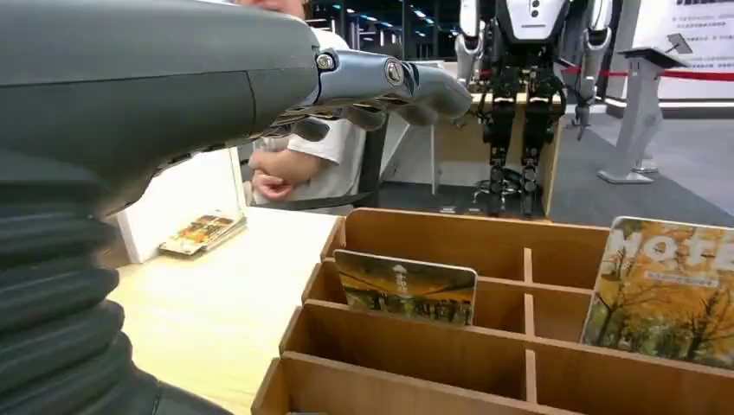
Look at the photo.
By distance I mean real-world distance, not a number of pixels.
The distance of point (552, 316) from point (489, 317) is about 2.7 cm.
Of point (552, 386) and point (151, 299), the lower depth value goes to point (552, 386).
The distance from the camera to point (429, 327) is 16.0 cm.
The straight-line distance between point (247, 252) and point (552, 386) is 39.0 cm.
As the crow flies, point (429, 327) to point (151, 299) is 33.2 cm.
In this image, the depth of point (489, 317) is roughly 17.7 cm.
